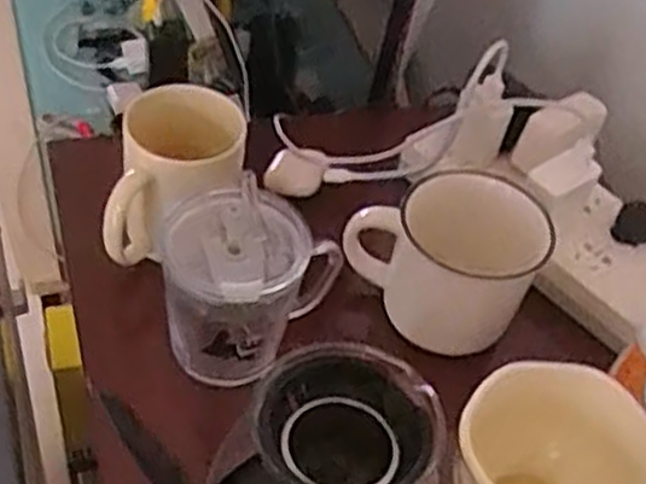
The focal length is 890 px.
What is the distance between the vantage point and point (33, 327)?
4.173ft

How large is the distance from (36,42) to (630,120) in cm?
100.8

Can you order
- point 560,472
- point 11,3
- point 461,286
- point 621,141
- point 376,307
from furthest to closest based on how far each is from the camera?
point 11,3 > point 621,141 > point 376,307 > point 461,286 > point 560,472

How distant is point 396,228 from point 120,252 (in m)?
0.185

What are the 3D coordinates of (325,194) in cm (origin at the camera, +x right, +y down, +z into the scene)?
(0.1, -3.4, 67.9)

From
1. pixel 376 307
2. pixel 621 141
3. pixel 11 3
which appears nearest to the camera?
pixel 376 307

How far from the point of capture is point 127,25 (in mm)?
1365

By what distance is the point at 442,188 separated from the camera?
57.8cm

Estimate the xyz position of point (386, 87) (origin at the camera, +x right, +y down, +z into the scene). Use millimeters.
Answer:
(52, -129, 785)

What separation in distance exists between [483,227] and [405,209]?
0.050 meters

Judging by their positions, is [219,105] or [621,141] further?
[621,141]

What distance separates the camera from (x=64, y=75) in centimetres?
131.0

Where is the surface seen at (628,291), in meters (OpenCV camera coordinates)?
(0.208, 0.036, 0.629)

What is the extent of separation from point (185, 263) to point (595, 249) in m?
0.305

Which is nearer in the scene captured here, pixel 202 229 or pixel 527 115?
pixel 202 229

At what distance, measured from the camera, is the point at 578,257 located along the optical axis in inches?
24.87

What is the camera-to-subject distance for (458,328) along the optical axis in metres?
0.582

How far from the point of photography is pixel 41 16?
58.32 inches

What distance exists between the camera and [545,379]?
48.5cm

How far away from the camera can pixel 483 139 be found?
0.686m

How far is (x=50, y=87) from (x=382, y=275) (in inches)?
33.44

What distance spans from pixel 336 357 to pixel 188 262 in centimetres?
11.3

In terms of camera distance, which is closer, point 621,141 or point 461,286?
point 461,286
